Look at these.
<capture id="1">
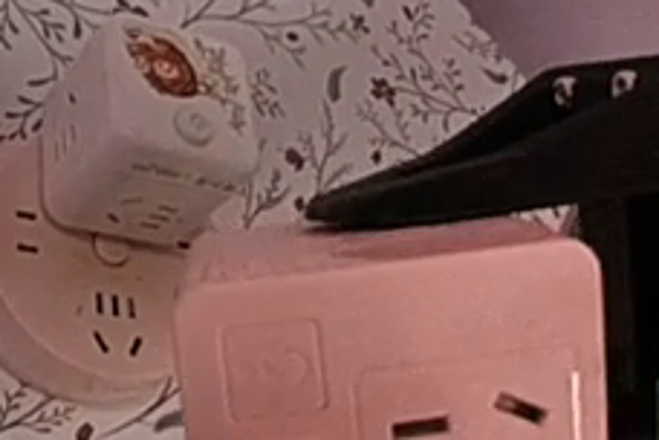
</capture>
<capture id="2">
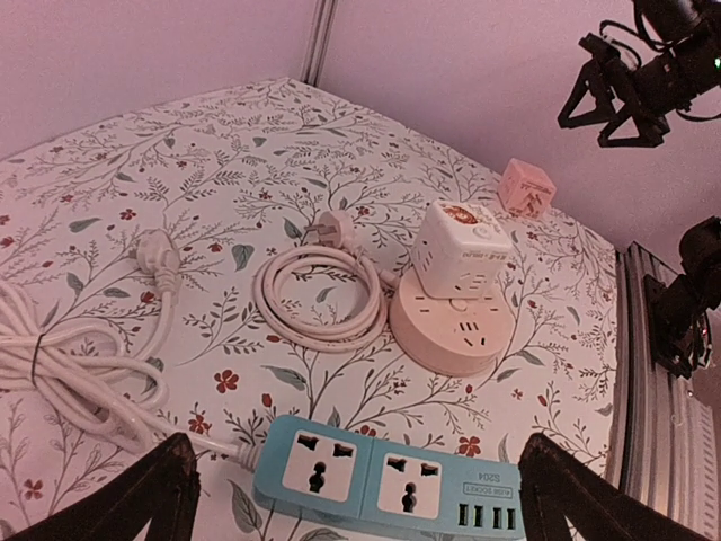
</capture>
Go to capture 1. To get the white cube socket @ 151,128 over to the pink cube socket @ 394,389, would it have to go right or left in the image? right
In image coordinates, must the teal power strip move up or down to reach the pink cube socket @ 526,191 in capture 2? up
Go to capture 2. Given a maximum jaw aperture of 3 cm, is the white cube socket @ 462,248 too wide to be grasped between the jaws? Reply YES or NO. YES
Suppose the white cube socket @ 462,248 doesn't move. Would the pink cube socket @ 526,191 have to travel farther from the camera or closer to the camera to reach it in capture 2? closer
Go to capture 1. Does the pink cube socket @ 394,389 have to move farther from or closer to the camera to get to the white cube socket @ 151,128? farther
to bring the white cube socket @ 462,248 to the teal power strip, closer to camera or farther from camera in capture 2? closer
